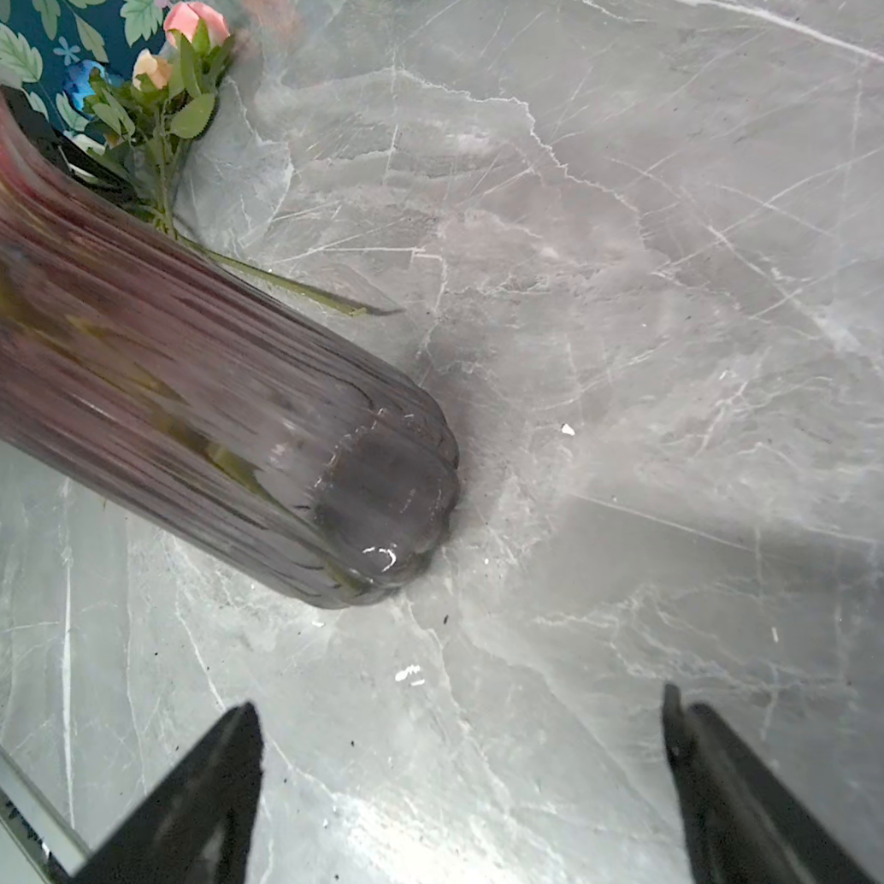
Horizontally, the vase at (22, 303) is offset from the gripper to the left.
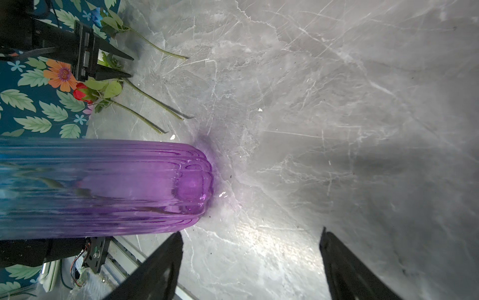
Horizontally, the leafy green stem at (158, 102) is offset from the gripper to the left.
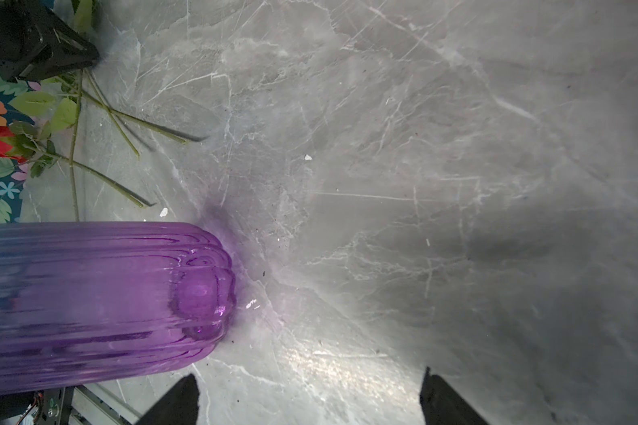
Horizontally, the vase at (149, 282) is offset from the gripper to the left.
